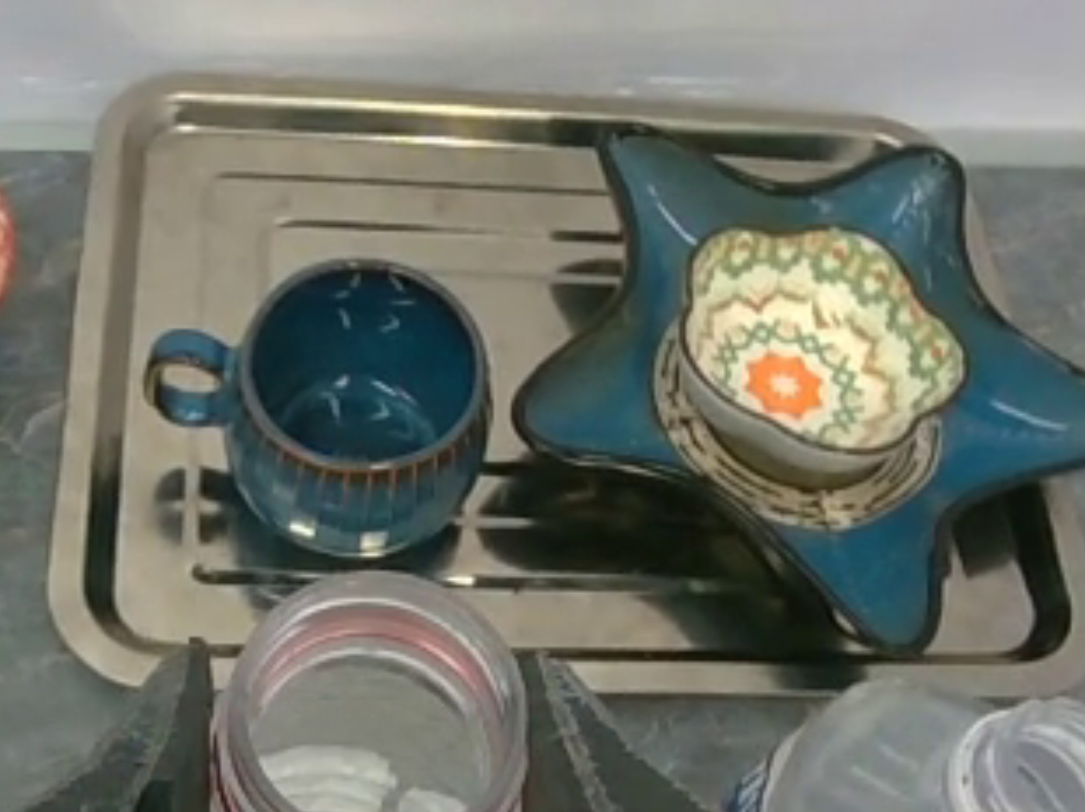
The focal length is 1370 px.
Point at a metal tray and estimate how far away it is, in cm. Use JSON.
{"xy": [197, 575], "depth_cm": 43.8}
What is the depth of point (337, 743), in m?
0.151
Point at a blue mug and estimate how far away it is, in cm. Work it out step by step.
Location: (358, 397)
Edge pixels: (288, 278), (418, 545)
Size in pixels = sqrt((418 - 288)^2 + (545 - 278)^2) = 297 px
True size ≈ 9.2 cm
Depth = focal length * true size / size in pixels = 1370 * 9.2 / 297 = 42.4 cm
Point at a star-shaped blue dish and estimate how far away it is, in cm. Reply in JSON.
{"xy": [596, 397], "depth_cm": 46.0}
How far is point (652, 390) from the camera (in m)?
0.469
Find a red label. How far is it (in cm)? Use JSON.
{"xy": [365, 750], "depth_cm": 15.1}
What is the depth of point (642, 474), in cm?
43.1
